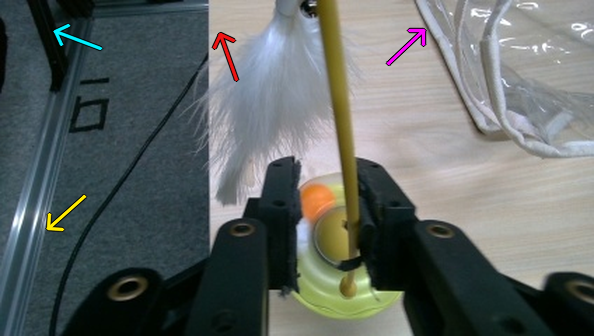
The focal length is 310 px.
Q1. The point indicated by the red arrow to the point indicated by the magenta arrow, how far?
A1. That's roughly 8.4 in.

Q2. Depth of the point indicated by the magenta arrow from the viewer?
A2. Depth: 12.6 in.

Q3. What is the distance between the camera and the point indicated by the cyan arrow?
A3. Looks like 41.2 in.

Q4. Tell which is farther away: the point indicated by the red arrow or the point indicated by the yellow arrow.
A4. The point indicated by the yellow arrow is further away.

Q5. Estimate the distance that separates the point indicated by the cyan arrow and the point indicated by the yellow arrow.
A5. About 26.8 in, straight-line.

